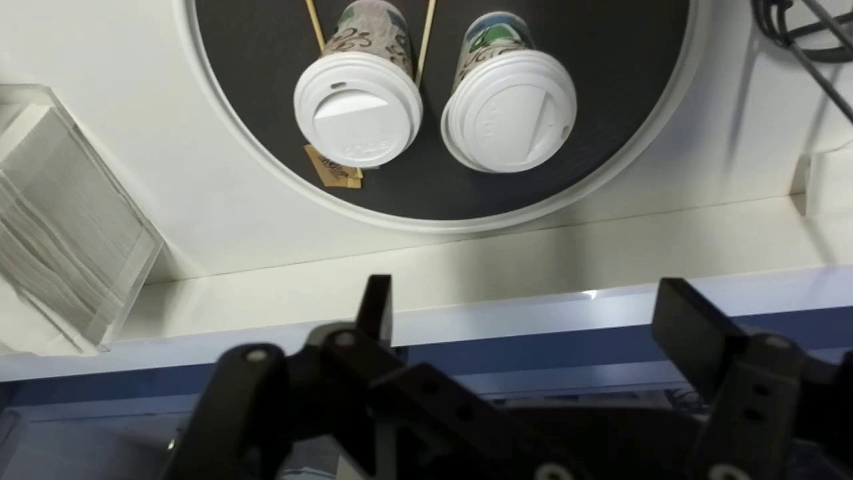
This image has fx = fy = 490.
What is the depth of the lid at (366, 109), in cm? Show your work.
Real size: about 8.9 cm
Edge pixels: (294, 109), (422, 109)
Size in pixels = 422 - 294 = 128 px
Distance = focal length * real size / size in pixels = 490 * 8.9 / 128 = 34.1 cm
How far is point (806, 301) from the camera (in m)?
0.592
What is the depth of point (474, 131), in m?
0.341
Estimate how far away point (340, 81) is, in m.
0.317
